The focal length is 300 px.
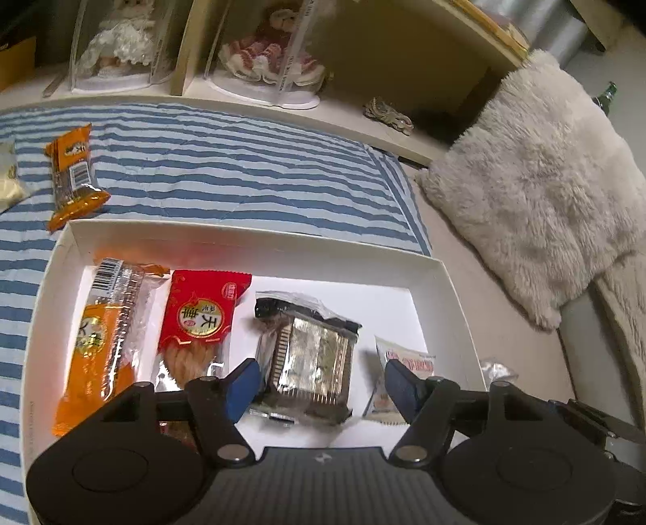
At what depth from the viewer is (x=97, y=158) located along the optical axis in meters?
0.22

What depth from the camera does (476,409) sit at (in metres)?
0.09

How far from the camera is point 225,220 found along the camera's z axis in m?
0.25

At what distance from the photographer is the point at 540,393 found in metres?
0.35

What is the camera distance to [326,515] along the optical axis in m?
0.04

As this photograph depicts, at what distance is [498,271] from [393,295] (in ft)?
0.78

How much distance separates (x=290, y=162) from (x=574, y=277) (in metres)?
0.45

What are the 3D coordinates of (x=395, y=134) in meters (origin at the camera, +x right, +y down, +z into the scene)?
(0.133, -0.293, 0.484)

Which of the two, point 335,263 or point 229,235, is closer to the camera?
point 229,235

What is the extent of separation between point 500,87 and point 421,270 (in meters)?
0.37

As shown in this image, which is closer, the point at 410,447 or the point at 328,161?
the point at 410,447

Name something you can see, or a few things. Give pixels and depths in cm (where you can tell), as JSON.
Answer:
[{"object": "white cookie packet", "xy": [418, 364]}, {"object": "dark foil packet", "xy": [311, 359], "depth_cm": 18.4}, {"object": "fluffy cream cushion", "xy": [537, 194], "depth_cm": 32.6}, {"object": "white box", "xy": [258, 242], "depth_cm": 21.0}, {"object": "red packet", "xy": [198, 318], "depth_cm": 17.5}, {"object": "orange packet", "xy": [101, 343], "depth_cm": 14.0}]

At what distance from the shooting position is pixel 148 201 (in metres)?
0.23

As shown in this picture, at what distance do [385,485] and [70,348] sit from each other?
211 millimetres

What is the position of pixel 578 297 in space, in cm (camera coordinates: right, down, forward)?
(47.7, 0.5, 41.3)

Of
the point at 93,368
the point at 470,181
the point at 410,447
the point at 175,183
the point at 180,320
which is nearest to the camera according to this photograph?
the point at 410,447

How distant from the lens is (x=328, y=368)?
0.19 m

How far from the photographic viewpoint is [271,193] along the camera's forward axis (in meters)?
0.28
